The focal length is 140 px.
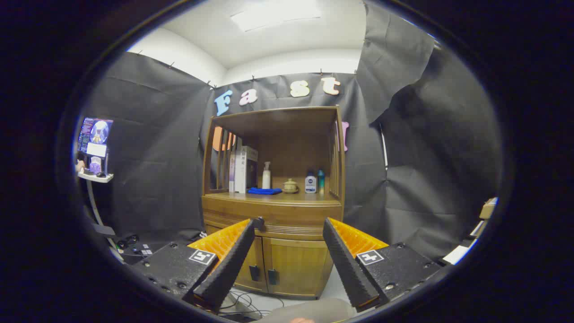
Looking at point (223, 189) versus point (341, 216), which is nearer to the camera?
point (341, 216)

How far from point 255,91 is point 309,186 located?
1258 millimetres

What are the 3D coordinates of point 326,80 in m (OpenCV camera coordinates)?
(0.352, -0.953, 1.187)

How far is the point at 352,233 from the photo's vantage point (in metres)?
0.106

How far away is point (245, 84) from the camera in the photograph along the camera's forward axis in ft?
4.545

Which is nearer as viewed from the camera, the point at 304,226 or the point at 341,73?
the point at 304,226

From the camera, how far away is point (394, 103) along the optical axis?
649mm

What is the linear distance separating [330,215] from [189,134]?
4.824ft

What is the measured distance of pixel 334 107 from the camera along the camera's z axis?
48.9 centimetres

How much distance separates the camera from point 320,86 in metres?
1.189

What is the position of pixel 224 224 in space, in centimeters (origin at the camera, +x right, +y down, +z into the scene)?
(-25.7, 27.3, 46.9)

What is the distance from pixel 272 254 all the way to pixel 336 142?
21.93 inches

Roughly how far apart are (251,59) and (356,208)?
296.9 cm

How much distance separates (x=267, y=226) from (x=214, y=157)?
3.780ft

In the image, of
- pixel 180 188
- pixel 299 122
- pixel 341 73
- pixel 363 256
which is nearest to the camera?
pixel 363 256

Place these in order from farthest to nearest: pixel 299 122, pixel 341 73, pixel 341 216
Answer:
pixel 341 73, pixel 299 122, pixel 341 216

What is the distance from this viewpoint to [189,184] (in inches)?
44.90

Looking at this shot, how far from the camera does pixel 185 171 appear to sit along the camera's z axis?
1116 mm

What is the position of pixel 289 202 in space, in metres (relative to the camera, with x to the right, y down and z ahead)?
(-0.007, 0.155, 0.483)

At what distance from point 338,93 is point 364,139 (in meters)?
0.550

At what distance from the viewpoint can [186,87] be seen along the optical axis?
1049mm

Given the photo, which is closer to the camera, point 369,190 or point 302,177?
point 302,177

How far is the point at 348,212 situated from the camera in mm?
990
